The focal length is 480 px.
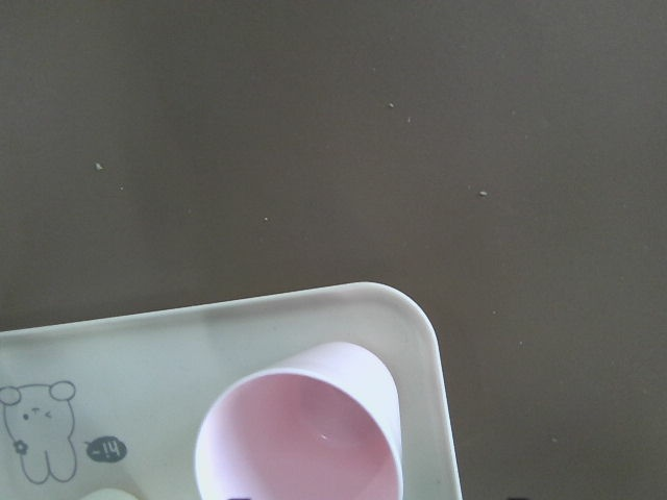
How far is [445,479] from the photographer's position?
241 millimetres

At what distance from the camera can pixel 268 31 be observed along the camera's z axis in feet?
0.826

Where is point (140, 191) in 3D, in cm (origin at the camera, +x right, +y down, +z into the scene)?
(-11.1, -3.3, 27.5)

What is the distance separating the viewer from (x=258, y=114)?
25.6 centimetres

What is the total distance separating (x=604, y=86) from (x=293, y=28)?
0.499 feet

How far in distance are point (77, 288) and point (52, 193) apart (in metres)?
0.059

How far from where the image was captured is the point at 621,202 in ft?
0.714

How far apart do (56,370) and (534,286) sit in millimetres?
278

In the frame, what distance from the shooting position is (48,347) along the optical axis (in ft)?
0.964

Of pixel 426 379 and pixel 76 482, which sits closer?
pixel 426 379

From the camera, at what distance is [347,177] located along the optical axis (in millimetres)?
246

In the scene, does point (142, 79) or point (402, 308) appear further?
point (142, 79)

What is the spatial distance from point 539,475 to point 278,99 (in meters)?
0.229

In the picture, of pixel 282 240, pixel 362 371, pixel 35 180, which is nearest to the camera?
pixel 362 371

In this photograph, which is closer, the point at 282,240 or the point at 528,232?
the point at 528,232

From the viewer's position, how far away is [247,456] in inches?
8.02

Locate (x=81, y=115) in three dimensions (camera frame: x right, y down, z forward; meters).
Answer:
(-0.148, -0.078, 0.281)

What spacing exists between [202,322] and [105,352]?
6.7 cm

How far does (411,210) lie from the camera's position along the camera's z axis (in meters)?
0.240

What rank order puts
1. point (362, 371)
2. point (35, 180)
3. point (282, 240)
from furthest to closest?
point (35, 180)
point (282, 240)
point (362, 371)

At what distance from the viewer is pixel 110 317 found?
28.4 centimetres

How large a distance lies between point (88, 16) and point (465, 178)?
0.761ft

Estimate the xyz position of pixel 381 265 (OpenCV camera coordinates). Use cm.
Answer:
(2.4, 0.8, 24.5)
